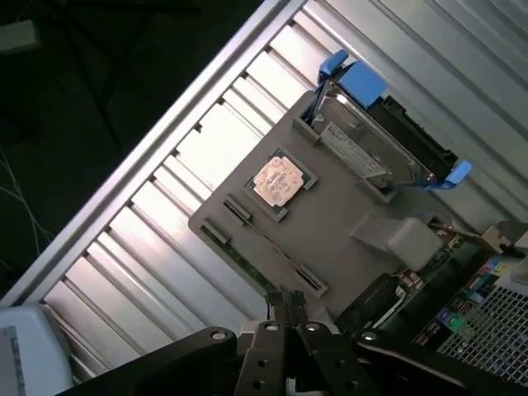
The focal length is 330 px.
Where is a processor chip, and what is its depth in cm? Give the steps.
Position in the image: (277, 181)
Edge pixels: (262, 199), (294, 164)
Span in the image = √((294 - 262)² + (199 - 164)²) = 47 px
Actual span ≈ 5.0 cm
Depth = focal length · actual span / span in the image = 330 · 5.0 / 47 = 35.1 cm
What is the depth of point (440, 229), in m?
0.303
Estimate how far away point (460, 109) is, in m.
0.359
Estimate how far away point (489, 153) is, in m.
0.357
